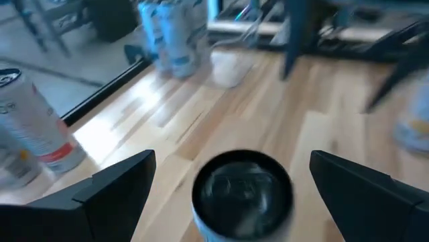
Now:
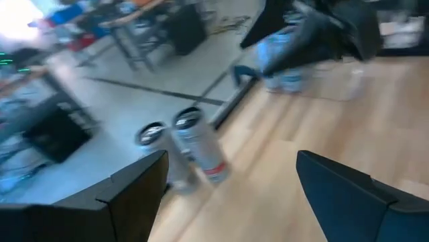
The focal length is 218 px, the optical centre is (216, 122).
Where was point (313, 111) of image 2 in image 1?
[194, 97]
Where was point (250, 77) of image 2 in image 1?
[140, 58]
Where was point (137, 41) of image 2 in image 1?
[48, 16]
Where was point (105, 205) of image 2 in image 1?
on the gripper
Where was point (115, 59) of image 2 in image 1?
[18, 34]
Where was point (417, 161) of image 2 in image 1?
[271, 147]
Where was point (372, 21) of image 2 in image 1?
moved
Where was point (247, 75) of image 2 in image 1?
[139, 56]
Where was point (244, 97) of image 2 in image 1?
[132, 79]
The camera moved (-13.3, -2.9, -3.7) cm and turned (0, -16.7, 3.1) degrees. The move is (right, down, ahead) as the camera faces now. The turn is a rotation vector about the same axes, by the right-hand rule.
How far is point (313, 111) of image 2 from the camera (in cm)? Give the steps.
In image 1: (194, 97)
Lens distortion: small
With the camera's turn undone = (194, 97) rotated by (0, 16.7, -3.1) degrees = (257, 96)
Parallax in x = 257 - 313 = -56 px
Pixels from centre = 257 - 216 = 41 px
Depth = (focal length * move right - pixels from centre * move ahead) / parallax = (218 * (-13.3) - 41 * (-3.7)) / (-56) = (-2899.4 - (-151.7)) / (-56) = -2747.7 / (-56) = 49.1 cm
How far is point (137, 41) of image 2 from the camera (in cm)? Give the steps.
In image 1: (48, 16)
Lens distortion: small
With the camera's turn undone = (48, 16) rotated by (0, 16.7, -3.1) degrees = (128, 39)
Parallax in x = 128 - 137 = -9 px, too small to triangulate
Depth ~ 338.2 cm
